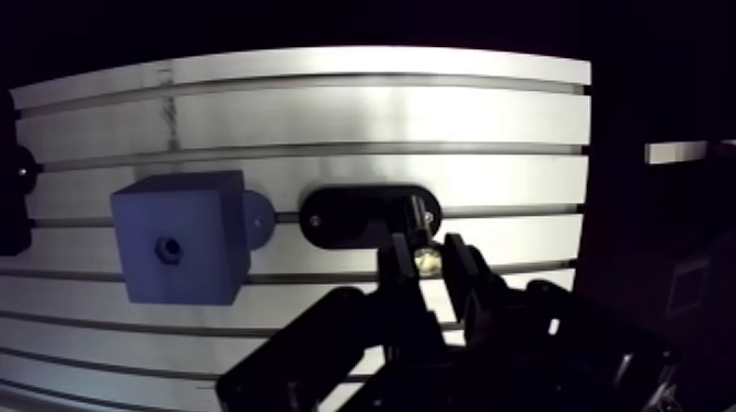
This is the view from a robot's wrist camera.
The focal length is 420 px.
What distance is the blue cube located at (x=175, y=245) from the camera at? [mm] Digits only. -> 250
What distance is the spot at pixel (x=65, y=272) from the camera at? [mm] Digits only. -> 321
What distance is the spot at pixel (x=301, y=183) from the camera at? [mm] Digits only. -> 304
